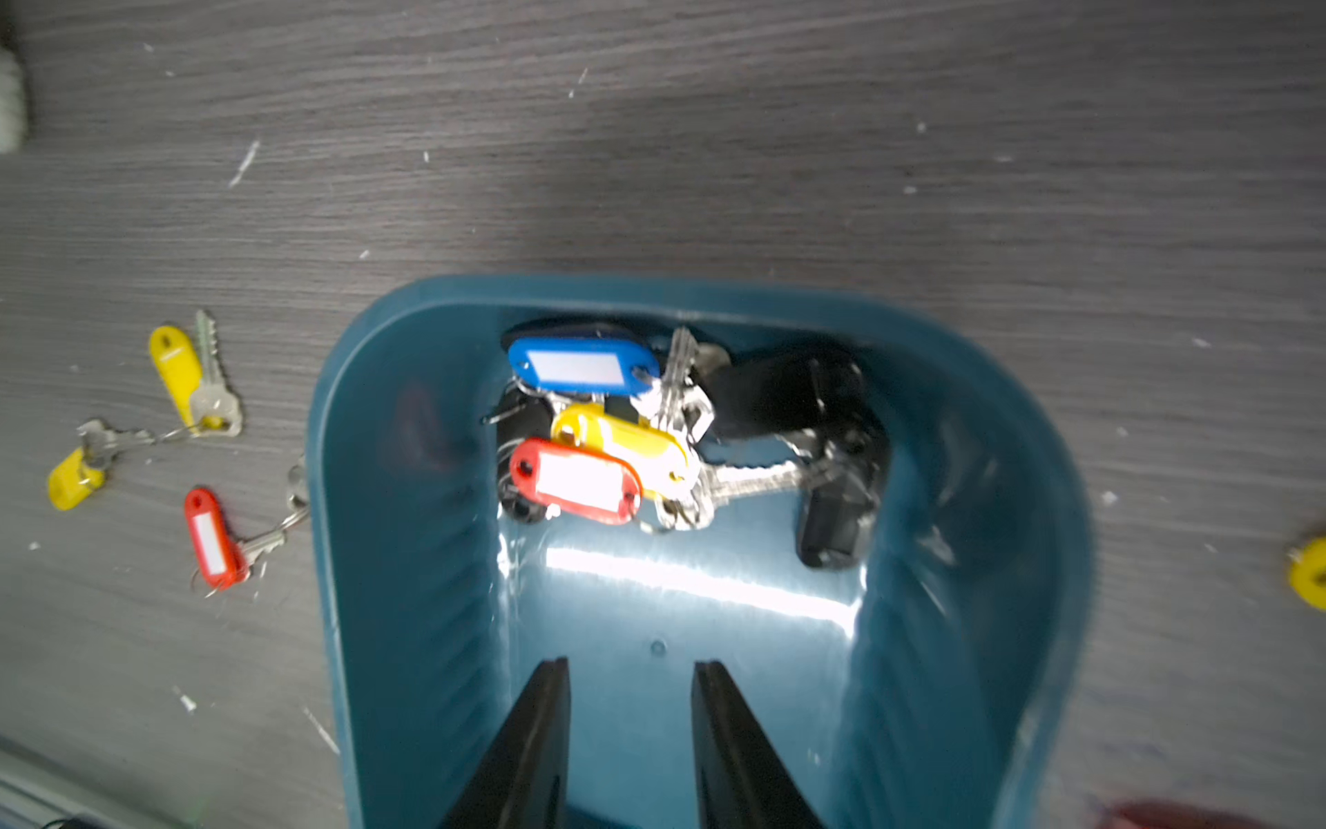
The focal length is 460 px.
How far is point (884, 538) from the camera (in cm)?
14.2
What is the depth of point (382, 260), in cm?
17.7
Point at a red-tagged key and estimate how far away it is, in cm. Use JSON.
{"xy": [573, 479], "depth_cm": 14.7}
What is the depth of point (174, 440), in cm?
23.7
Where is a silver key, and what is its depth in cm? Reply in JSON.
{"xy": [214, 401], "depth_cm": 21.8}
